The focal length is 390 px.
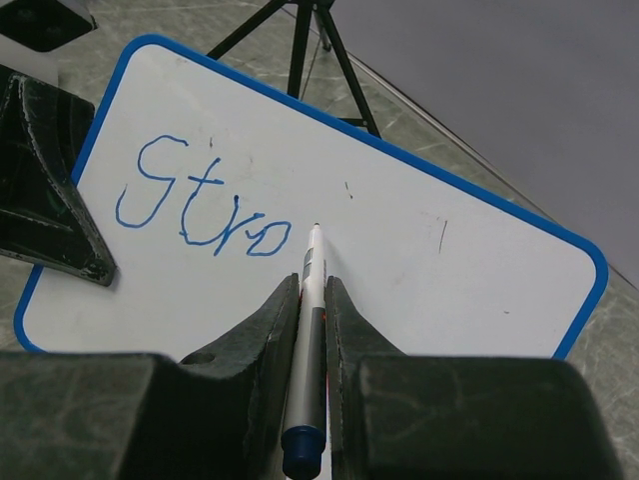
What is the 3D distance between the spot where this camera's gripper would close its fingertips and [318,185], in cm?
9.1

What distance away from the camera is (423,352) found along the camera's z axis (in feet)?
0.727

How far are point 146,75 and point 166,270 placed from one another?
0.116m

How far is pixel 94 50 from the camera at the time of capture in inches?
25.46

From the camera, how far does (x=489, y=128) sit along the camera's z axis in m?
0.660

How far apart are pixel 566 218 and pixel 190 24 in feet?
2.466

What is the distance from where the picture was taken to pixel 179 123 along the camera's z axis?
23.2 centimetres

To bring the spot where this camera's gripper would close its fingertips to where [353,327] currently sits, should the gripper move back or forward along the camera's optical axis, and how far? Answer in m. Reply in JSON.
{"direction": "back", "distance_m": 0.051}

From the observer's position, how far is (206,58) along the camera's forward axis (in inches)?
8.89

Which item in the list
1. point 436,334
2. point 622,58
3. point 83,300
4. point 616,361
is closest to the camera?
point 436,334

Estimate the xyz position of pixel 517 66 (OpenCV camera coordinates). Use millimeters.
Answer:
(282, -253, 575)

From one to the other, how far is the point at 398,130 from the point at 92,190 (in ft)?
1.778

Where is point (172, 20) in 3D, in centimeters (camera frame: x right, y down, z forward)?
(-28.9, -40.4, 72.4)

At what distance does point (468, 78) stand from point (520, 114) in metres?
0.103

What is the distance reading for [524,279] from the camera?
0.691 ft

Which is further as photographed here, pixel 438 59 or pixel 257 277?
pixel 438 59

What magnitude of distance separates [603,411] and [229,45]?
0.659 metres

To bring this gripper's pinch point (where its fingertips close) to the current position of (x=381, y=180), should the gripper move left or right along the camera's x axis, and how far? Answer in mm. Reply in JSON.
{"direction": "right", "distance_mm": 36}

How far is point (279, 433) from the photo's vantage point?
0.089 m

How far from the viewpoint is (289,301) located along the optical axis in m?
0.120

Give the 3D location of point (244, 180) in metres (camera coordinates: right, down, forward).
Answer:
(-0.049, -0.033, 0.230)

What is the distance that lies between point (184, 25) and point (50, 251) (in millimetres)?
645

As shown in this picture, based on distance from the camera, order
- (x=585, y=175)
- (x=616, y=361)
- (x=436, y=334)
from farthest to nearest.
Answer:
(x=585, y=175), (x=616, y=361), (x=436, y=334)

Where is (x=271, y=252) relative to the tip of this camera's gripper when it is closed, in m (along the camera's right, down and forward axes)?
(-0.027, -0.010, 0.081)

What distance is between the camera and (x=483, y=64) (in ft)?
2.001

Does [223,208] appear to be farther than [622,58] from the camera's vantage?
No
